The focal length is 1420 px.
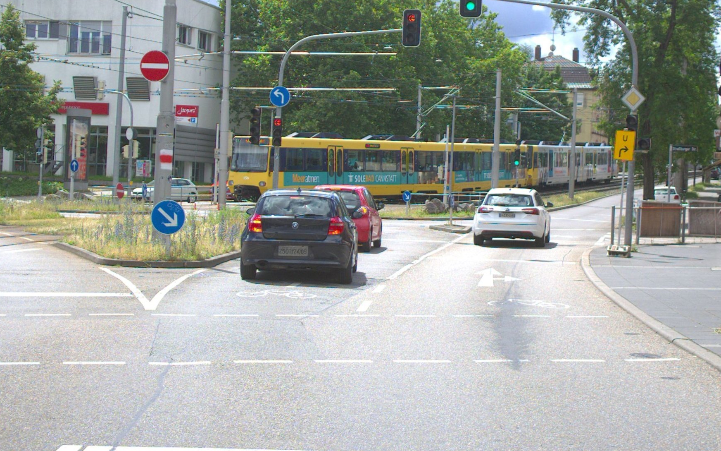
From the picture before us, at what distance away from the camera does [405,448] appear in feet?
27.3

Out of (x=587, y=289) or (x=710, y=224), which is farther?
(x=710, y=224)

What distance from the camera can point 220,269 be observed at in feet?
76.2

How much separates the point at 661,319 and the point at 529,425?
25.9 ft

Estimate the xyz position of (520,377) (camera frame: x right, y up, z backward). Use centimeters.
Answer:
(130, -122, -1149)

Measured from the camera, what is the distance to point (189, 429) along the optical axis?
8745 mm

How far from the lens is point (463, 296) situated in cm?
1951

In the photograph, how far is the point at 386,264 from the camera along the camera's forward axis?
26.8m

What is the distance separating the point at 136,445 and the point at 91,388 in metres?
2.26

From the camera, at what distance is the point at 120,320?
15.3 meters

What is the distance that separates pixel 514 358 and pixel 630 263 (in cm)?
1549

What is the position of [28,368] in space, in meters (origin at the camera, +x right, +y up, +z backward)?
(-2.66, -1.14, -11.32)

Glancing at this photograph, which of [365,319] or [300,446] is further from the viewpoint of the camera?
[365,319]

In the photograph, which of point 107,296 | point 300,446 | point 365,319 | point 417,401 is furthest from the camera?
point 107,296

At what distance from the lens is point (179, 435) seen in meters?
8.58

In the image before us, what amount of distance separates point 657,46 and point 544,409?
48.7 meters

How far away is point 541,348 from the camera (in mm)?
13547

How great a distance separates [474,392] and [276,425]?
2.13 metres

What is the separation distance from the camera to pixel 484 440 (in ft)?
28.6

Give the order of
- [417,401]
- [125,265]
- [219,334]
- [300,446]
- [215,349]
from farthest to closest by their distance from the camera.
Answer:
[125,265] → [219,334] → [215,349] → [417,401] → [300,446]

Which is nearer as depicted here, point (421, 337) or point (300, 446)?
point (300, 446)

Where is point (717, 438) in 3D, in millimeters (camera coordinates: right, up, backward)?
(2239, -1326, -8901)

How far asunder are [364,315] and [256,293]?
2.86 metres
